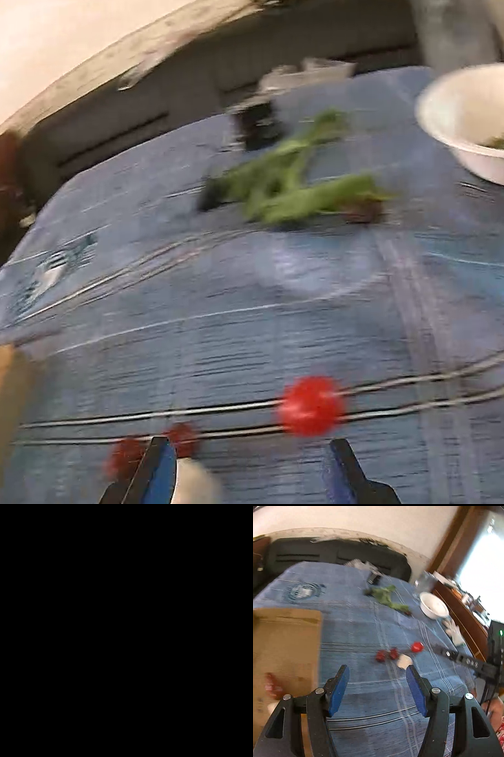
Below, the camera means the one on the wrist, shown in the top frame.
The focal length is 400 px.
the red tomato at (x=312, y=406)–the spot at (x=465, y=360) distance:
83 millimetres.
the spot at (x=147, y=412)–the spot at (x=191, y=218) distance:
211 millimetres.
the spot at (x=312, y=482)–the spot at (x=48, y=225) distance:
580 millimetres.
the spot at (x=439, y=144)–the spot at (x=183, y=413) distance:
314 millimetres.
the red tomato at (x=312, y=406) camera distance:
173 millimetres.
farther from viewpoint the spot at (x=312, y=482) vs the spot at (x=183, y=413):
The spot at (x=183, y=413).
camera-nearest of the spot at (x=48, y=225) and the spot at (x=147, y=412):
The spot at (x=147, y=412).
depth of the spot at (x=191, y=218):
393 millimetres.
